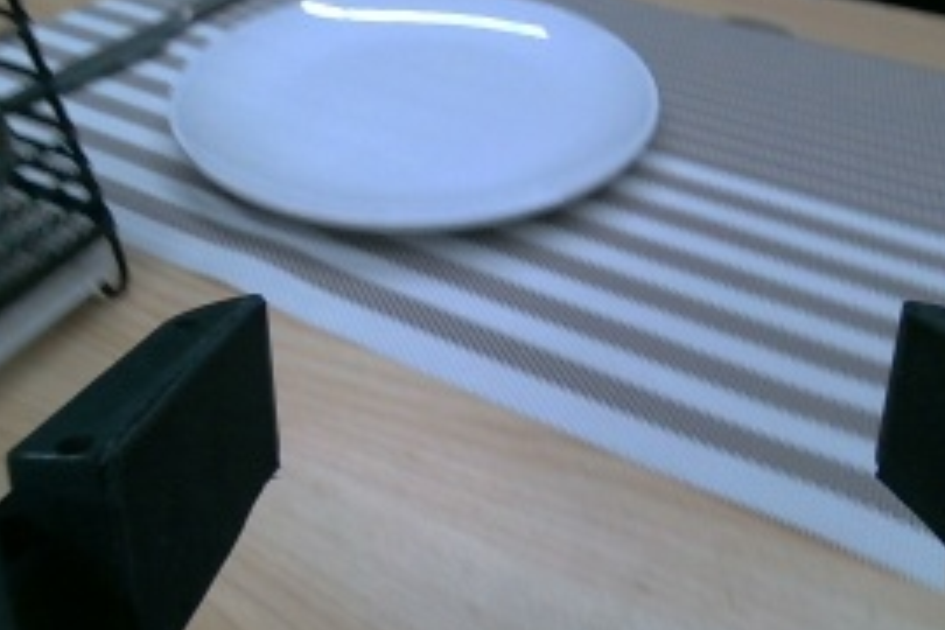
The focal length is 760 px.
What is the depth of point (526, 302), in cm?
25.2
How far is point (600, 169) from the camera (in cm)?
28.0
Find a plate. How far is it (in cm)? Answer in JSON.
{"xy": [393, 106], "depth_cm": 33.5}
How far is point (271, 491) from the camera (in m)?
0.198
